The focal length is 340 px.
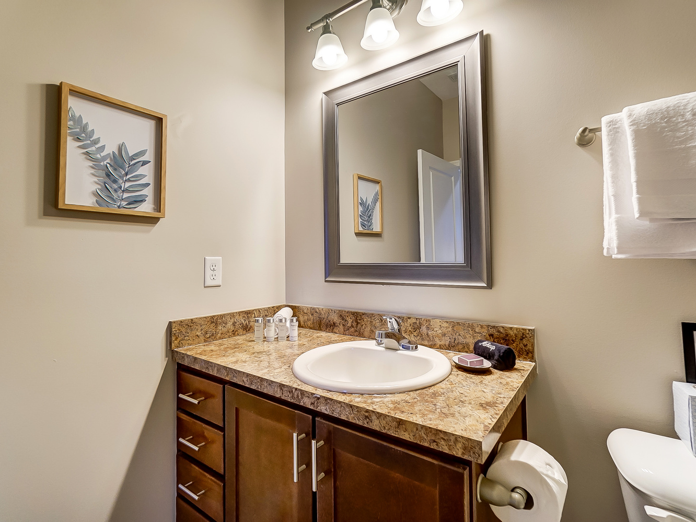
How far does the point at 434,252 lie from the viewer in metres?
1.16

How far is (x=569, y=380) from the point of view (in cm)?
92

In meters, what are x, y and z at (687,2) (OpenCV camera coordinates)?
(0.81, -0.62, 0.78)

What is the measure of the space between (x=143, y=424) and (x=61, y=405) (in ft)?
0.81

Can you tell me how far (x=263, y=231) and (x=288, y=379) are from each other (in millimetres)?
810

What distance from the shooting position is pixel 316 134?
4.95ft

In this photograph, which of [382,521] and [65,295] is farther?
[65,295]

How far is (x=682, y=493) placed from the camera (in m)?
0.59

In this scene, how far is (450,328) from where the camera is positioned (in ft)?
3.63

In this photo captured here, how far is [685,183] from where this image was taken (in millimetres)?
653

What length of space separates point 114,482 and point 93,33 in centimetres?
136

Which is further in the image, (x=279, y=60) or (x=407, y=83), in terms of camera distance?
(x=279, y=60)

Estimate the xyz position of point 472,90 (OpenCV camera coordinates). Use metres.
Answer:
(0.40, -0.55, 1.08)

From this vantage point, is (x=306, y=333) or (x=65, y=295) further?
(x=306, y=333)

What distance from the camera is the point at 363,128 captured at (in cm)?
137

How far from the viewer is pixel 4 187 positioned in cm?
90

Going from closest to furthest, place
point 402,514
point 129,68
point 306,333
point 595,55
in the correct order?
point 402,514 < point 595,55 < point 129,68 < point 306,333

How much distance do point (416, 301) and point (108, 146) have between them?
1.11 m

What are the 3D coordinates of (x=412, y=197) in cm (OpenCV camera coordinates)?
(23, -23, 122)

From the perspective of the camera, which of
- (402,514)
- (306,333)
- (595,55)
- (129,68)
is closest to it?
(402,514)

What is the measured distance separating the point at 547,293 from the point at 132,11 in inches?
62.1

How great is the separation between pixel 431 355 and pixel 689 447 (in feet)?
1.91

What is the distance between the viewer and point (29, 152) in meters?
0.94
